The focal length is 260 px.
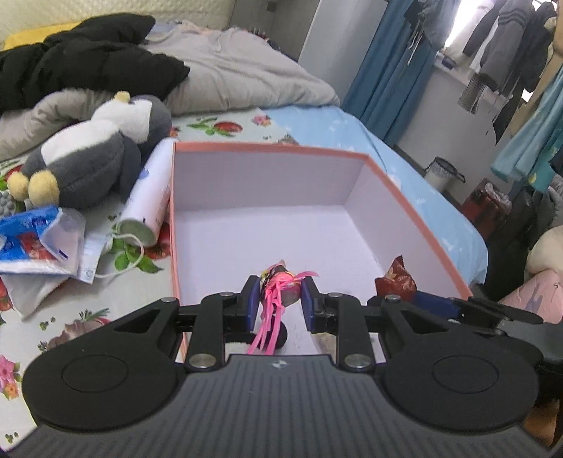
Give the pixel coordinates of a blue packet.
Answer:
[28,243]

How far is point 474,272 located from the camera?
518 millimetres

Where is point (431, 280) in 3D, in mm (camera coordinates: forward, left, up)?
(300, -198, -78)

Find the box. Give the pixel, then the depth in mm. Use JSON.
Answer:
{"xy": [267, 148], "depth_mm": 351}

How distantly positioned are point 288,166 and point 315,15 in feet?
5.564

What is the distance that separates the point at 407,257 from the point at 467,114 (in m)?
1.997

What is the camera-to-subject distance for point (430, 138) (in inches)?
75.51

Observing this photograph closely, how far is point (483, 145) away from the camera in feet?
5.064

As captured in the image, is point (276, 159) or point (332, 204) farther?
point (332, 204)

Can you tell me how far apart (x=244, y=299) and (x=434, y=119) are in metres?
2.341

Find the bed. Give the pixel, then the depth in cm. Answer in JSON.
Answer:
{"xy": [317, 123], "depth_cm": 73.6}

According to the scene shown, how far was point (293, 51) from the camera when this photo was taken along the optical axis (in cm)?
165.6

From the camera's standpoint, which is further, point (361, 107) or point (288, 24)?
point (361, 107)

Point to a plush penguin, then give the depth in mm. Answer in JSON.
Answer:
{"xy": [95, 155], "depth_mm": 274}

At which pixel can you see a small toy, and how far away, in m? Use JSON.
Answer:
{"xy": [282, 282], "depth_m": 0.135}

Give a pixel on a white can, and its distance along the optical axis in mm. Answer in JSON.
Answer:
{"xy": [148, 197], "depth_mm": 314}

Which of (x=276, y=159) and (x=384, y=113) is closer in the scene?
(x=276, y=159)

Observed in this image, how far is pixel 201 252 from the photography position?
338 mm

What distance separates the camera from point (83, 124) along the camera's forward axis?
0.296 m

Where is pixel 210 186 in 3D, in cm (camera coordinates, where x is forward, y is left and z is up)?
(36.1, 9.9, 5.0)

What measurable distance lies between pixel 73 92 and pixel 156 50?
1.291ft

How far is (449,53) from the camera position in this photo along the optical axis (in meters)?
1.089

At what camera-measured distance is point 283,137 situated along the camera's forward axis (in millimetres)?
614
